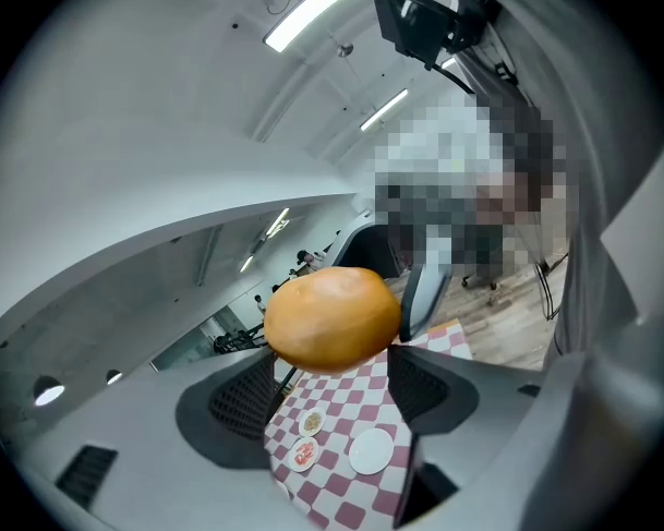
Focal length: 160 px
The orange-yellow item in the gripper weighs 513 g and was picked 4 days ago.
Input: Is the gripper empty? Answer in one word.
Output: No
Input: What's the camera's distance to the food at 332,317? Answer in a sentence.
Output: The food at 332,317 is at a depth of 0.2 feet.
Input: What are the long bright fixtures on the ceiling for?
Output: They are normally used to light up the room.
Input: Please tell me the depth of the point at 185,256 as seen from the camera. Answer in a sentence.
Output: The point at 185,256 is at a depth of 11.4 feet.
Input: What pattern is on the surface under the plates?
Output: The plates are on a checkered surface in white and a dull reddish purple.
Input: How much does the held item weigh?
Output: 513 g
